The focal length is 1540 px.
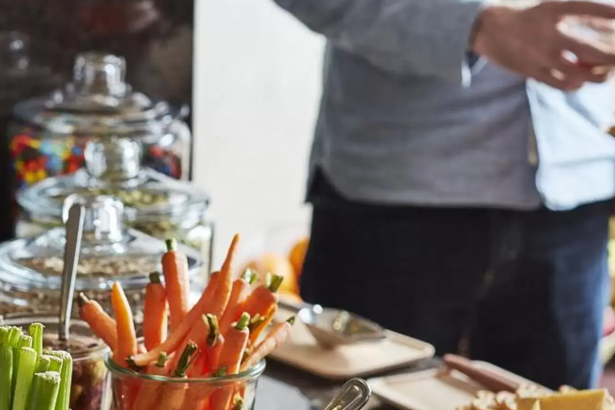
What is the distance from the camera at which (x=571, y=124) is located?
217 cm

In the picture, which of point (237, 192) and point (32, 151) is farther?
point (237, 192)

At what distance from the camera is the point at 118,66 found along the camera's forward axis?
6.72 feet

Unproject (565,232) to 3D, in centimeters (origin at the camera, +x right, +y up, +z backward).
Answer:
(36, -4, -221)

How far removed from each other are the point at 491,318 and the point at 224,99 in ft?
2.92

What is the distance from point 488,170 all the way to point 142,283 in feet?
2.41

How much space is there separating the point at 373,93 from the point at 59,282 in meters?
0.77

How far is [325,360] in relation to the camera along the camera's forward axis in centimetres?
177

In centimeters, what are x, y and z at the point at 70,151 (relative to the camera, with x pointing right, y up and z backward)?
(-30, 7, -197)

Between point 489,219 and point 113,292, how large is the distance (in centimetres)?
97

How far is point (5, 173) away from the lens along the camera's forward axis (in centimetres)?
215

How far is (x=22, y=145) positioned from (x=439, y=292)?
2.00ft

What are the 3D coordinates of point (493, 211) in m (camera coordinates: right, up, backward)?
(0.26, -0.01, -2.15)

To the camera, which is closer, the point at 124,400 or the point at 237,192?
the point at 124,400

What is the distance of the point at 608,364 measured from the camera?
297cm

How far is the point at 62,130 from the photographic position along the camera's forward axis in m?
1.98

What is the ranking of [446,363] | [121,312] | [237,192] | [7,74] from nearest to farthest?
[121,312]
[446,363]
[7,74]
[237,192]

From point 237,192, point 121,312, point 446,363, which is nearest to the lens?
point 121,312

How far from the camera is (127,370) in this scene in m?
1.25

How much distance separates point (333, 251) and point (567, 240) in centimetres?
33

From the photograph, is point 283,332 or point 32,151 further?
point 32,151

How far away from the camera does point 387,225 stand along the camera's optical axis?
2166 mm

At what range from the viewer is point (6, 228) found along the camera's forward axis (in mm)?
2164
